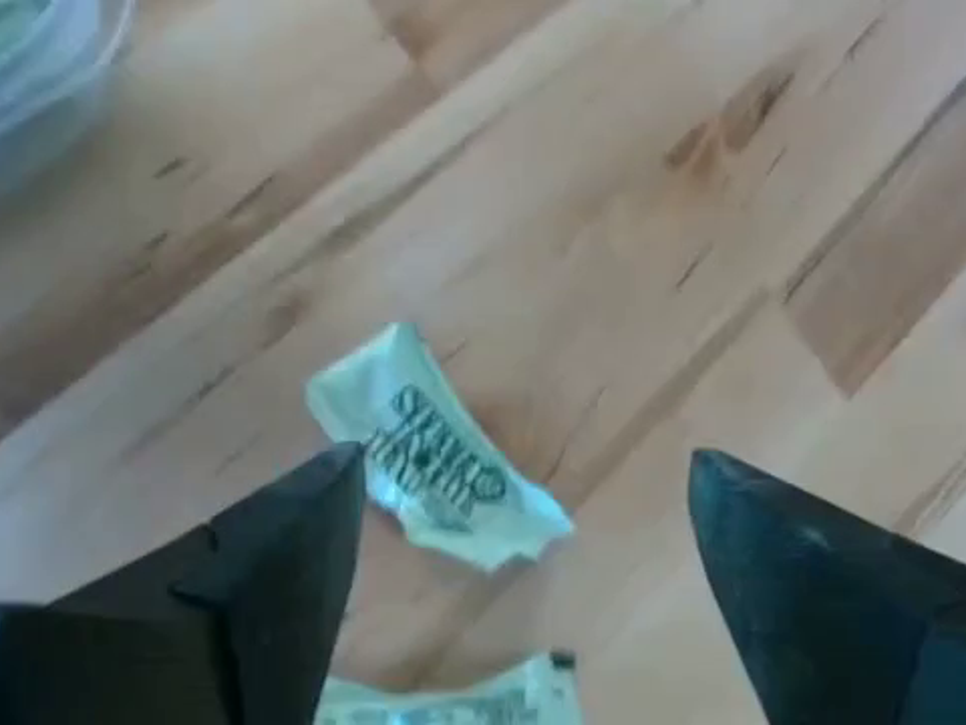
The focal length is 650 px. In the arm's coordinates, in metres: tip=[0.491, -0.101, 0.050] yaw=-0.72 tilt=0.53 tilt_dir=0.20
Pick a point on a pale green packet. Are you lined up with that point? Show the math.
Pale green packet: at (475, 512)
Going straight down, the gripper lands at: (463, 465)
Gap right in the image ~ 0.003 m
Gap up in the image ~ -0.011 m
Image right, in the arm's axes = (cos(yaw), sin(yaw)) = (cos(-0.72), sin(-0.72)) = (0.752, -0.659)
Image up, in the arm's axes = (-sin(yaw), cos(yaw)) = (0.659, 0.752)
Move = gap right * image right + gap up * image up = 0.003 * (0.752, -0.659) + (-0.011) * (0.659, 0.752) = (-0.005, -0.010) m
Target = tip + move = (0.491, -0.101) + (-0.005, -0.010) = (0.486, -0.111) m
Length of the move = sqrt((-0.005)**2 + (-0.010)**2) = 0.011 m
Lined up (within 0.02 m)? 0.011 < 0.02, so yes
